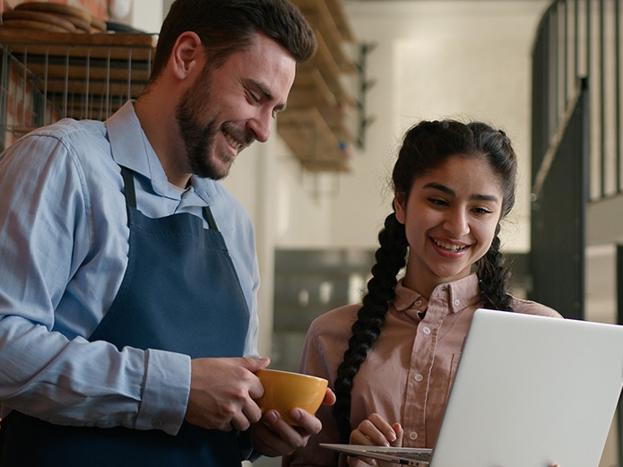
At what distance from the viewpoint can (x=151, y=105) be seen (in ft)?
5.41

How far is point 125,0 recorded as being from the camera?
314 cm

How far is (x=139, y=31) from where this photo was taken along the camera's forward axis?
2471 mm

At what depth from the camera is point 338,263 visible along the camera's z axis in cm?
611

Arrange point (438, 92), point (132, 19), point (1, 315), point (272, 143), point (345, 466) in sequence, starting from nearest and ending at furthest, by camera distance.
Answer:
point (1, 315), point (345, 466), point (132, 19), point (272, 143), point (438, 92)

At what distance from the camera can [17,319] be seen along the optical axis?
1321 millimetres

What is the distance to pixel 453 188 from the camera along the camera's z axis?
171 cm

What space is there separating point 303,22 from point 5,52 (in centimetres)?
90

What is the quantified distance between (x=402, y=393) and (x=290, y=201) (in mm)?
6549

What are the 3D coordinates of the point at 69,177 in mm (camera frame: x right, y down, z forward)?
(-315, -74, 1438)

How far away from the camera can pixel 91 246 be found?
146 centimetres

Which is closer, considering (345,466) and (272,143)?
(345,466)

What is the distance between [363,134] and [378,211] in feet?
2.25

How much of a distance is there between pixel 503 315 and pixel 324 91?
4.98m

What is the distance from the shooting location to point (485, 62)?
9.50 meters

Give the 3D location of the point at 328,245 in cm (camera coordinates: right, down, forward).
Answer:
(15, 10, 940)

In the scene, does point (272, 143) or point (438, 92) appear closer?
point (272, 143)

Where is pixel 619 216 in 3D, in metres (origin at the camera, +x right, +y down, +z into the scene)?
(1.36, -0.07, 4.73)

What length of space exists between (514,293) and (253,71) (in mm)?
700

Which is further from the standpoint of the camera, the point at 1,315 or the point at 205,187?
the point at 205,187

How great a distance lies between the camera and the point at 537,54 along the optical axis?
596 centimetres

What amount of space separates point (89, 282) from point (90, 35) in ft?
3.50

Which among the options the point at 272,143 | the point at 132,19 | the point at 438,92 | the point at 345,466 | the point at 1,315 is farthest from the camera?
the point at 438,92
